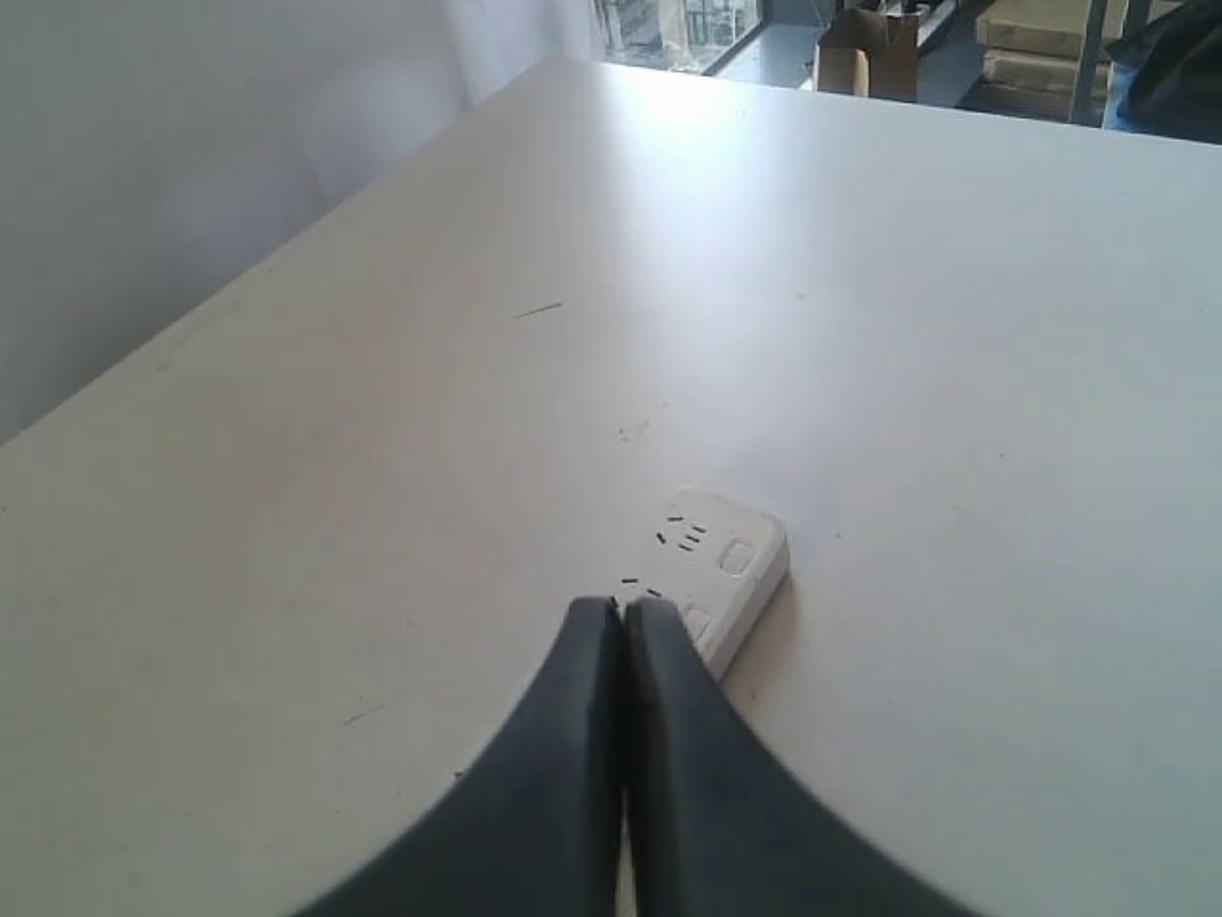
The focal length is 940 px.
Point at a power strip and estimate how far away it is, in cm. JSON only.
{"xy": [715, 558], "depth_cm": 43.6}
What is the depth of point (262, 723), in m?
0.44
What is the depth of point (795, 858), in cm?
6.7
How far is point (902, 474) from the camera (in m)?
0.49
